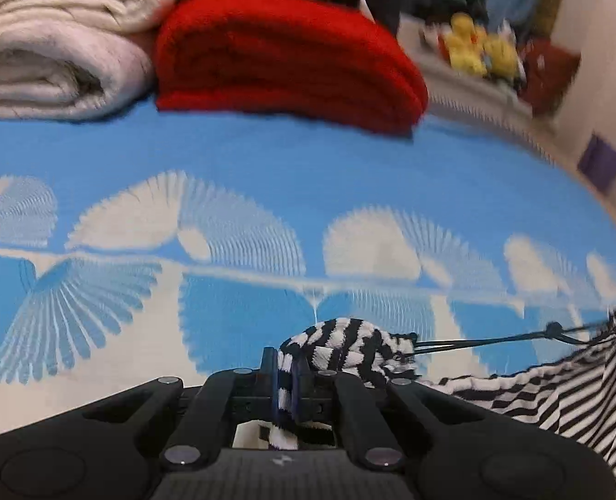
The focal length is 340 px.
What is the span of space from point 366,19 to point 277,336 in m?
0.66

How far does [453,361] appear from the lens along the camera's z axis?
319mm

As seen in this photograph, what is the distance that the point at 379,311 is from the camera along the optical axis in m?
0.35

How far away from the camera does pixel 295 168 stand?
51.9cm

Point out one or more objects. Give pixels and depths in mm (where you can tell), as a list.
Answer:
- blue-and-white patterned bed cover (295,173): 507 mm
- black-and-white striped garment (561,393)
- folded red blanket (295,54): 542 mm

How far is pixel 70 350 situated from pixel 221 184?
0.29 metres

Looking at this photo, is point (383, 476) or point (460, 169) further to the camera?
point (460, 169)

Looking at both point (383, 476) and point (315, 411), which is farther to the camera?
point (315, 411)

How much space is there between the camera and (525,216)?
2.032 ft

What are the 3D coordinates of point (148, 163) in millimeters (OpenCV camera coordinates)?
(-228, -128, 447)

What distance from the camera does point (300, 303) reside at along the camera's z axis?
1.086 feet

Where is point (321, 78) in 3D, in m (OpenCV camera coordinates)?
(0.030, -0.329, 0.598)

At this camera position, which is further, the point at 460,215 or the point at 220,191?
the point at 460,215

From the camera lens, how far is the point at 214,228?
379 mm

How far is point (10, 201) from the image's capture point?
0.33 m

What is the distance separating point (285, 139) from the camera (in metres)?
0.59

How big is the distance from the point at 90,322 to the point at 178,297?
8.7cm

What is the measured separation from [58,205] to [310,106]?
49.7 centimetres
